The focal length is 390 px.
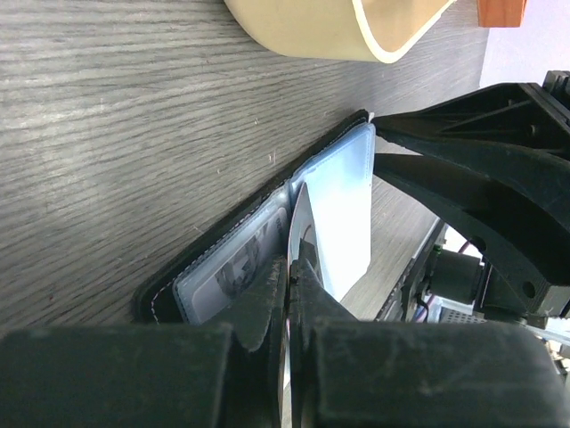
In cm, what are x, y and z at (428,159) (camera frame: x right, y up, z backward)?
(8.2, 3.1, -21.7)

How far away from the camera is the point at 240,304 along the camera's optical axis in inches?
3.70

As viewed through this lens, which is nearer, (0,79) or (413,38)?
(0,79)

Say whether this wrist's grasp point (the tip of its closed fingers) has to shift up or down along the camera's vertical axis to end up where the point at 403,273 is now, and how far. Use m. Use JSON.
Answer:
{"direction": "down", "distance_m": 0.046}

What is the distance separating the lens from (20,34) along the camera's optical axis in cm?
6.9

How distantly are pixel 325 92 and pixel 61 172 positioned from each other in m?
0.121

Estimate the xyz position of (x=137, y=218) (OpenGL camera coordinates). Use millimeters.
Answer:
(-38, -1, -100)

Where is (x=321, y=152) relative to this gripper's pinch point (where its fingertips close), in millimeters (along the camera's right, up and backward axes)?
(16, 46, -20)

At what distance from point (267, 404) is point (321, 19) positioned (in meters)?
0.082

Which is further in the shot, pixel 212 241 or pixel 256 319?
pixel 212 241

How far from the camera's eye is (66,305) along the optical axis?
0.088 m

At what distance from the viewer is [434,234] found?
52.0 cm

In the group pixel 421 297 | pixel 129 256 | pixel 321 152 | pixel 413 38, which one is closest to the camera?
pixel 129 256

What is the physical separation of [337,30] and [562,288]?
0.461ft

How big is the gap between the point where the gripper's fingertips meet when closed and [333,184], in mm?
50

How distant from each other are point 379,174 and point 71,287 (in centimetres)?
17.3

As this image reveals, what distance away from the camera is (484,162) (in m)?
0.169

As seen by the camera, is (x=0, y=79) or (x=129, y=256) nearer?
(x=0, y=79)

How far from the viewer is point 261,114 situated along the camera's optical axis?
0.444 feet

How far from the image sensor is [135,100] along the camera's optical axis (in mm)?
92

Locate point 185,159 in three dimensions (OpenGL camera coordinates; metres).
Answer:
(-0.028, 0.016, -0.110)

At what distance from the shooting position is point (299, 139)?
0.162 metres

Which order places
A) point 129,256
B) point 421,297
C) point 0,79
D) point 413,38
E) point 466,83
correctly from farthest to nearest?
point 466,83 → point 421,297 → point 413,38 → point 129,256 → point 0,79

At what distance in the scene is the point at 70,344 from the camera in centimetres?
3.3

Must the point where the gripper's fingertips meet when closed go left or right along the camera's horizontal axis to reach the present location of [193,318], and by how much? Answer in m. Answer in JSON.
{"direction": "left", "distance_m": 0.027}

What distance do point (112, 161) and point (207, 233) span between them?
0.134ft

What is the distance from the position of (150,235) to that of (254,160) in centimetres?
4.9
